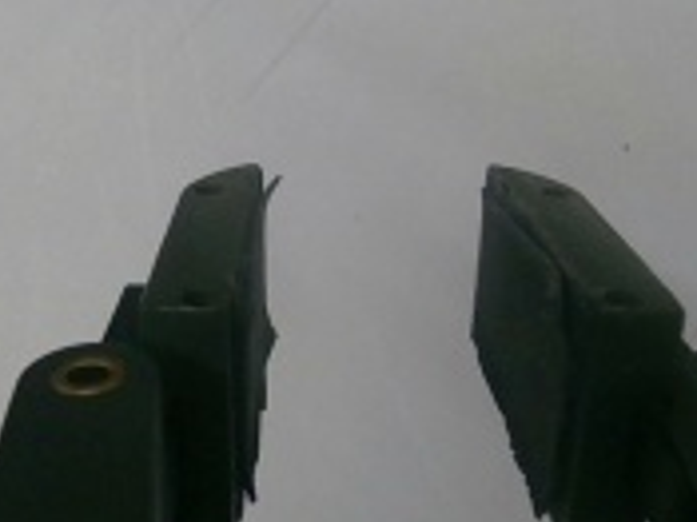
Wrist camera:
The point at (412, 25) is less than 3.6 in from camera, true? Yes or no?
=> no
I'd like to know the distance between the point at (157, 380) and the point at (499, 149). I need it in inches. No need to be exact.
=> about 5 in
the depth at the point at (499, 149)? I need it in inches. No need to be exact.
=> about 8 in
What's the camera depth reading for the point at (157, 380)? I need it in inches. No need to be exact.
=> about 3 in
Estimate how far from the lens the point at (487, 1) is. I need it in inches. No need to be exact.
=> about 8 in
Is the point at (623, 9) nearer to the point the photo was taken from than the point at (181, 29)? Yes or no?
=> yes
